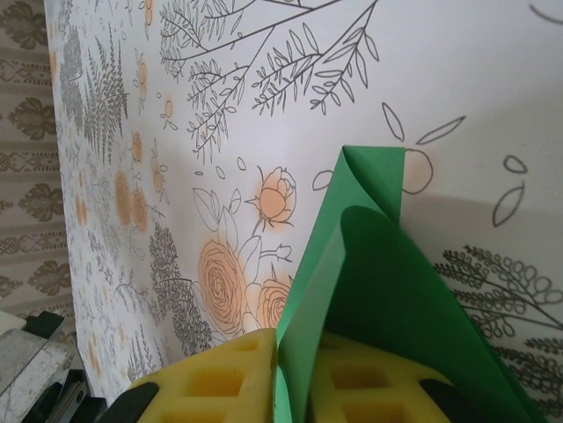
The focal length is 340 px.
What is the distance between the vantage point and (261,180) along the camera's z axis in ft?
0.368

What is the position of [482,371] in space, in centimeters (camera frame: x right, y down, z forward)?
(3.6, 2.9, 6.2)

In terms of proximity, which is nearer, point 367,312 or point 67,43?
point 367,312

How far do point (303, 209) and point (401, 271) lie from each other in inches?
1.35

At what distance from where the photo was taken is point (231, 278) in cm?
13.4

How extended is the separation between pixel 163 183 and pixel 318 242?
0.119 metres

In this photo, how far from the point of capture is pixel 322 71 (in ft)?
0.285

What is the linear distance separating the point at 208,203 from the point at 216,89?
46 millimetres

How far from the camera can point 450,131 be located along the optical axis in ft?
0.209

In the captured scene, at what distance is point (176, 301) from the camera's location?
186 mm

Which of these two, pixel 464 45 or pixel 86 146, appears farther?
pixel 86 146

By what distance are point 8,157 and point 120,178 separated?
451 millimetres

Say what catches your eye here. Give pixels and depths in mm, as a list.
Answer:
- sheet (396, 292): 74 mm

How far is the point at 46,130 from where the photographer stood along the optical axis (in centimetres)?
57.8

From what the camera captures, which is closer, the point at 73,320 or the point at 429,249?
the point at 429,249

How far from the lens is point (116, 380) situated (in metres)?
0.349

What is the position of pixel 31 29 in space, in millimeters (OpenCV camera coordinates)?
(-402, -288, 541)

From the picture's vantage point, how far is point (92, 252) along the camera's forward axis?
0.372m
